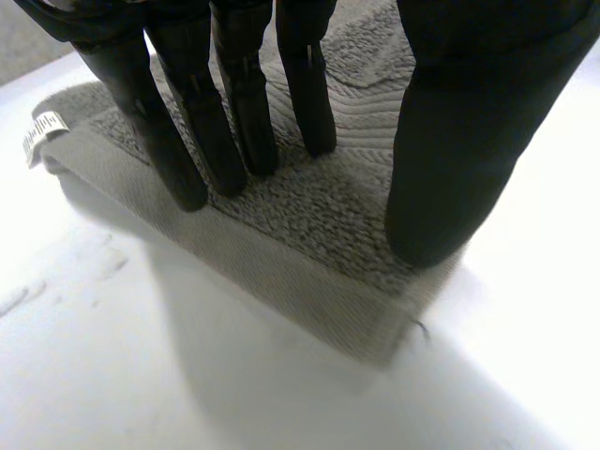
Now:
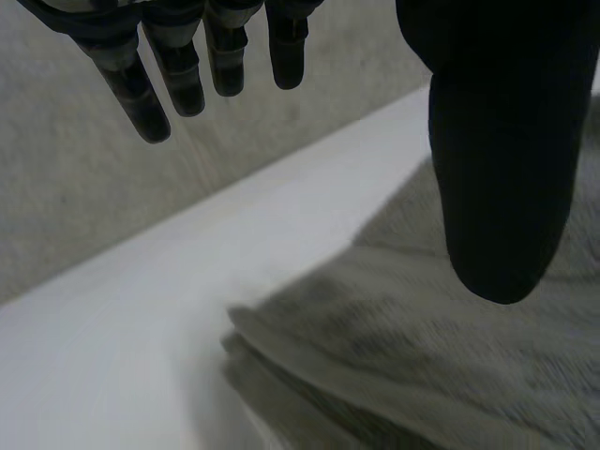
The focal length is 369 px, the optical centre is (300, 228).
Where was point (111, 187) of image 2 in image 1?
out of view
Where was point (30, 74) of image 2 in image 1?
out of view
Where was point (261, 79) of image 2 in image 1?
out of view
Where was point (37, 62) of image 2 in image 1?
out of view
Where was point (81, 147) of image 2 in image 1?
out of view
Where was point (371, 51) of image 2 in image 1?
out of view
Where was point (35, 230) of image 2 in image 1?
out of view
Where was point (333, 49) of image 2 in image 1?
out of view
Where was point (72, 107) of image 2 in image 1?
out of view
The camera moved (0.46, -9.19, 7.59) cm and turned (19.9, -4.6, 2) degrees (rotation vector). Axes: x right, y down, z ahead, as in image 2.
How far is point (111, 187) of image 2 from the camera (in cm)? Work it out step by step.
Same point in image 1: out of view, so can't triangulate
Depth by eye ≈ 58.7 cm
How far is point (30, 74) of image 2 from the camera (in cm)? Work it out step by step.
Same point in image 1: out of view, so can't triangulate
Depth by eye ≈ 51.2 cm
